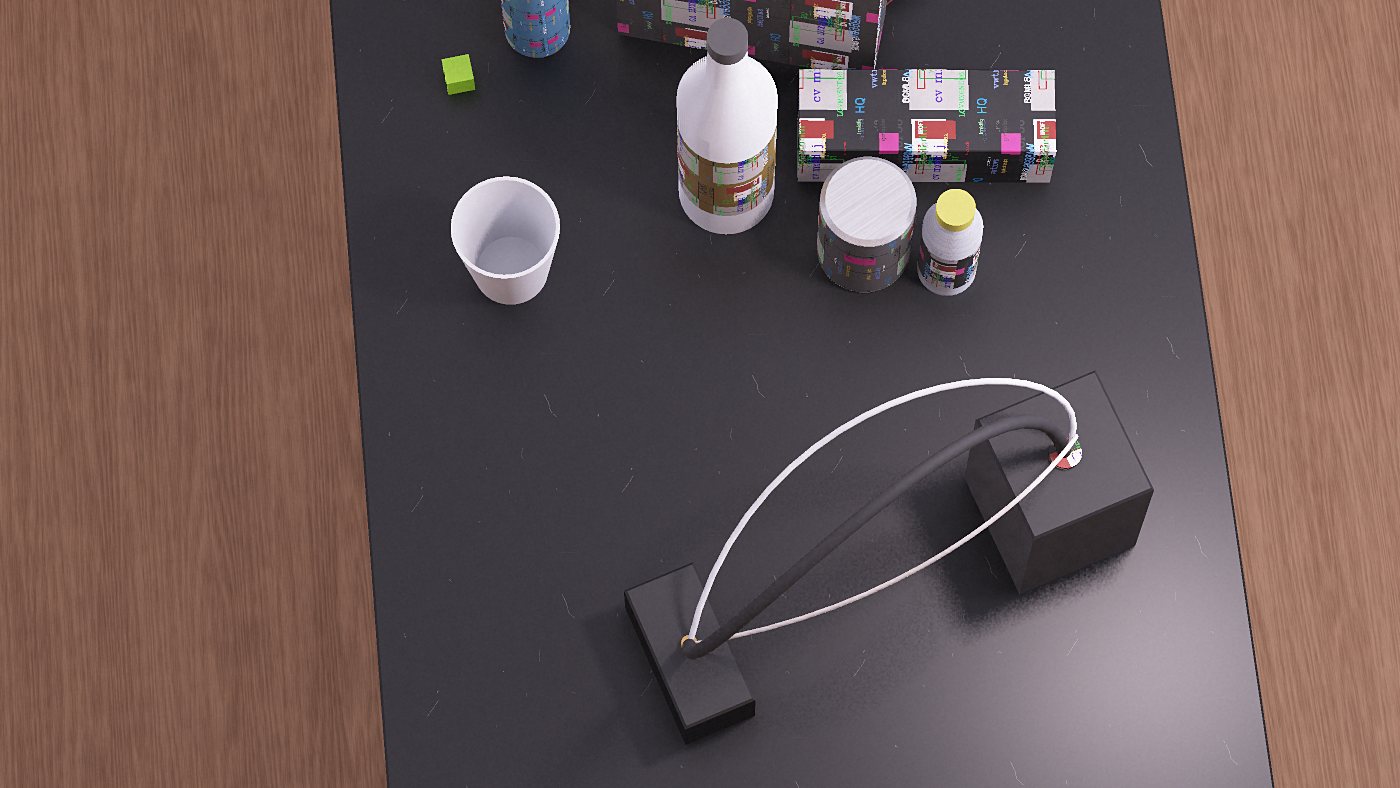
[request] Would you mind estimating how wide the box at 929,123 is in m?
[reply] 0.09 m
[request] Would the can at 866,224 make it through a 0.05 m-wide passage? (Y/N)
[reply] N
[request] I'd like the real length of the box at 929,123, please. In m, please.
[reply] 0.20 m
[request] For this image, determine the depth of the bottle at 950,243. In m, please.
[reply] 3.13 m
